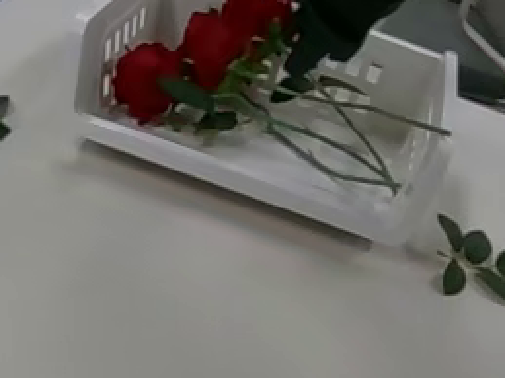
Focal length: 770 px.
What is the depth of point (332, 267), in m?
0.71
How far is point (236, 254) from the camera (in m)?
0.69
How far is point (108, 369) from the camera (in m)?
0.56
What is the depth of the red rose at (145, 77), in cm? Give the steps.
Physical size: about 7.7 cm
Edge pixels: (134, 118), (156, 43)
Apparent size = sqrt((156 - 134)^2 + (118 - 43)^2) = 78 px
Distance from the camera = focal length * physical size / apparent size = 770 * 7.7 / 78 = 76.0 cm
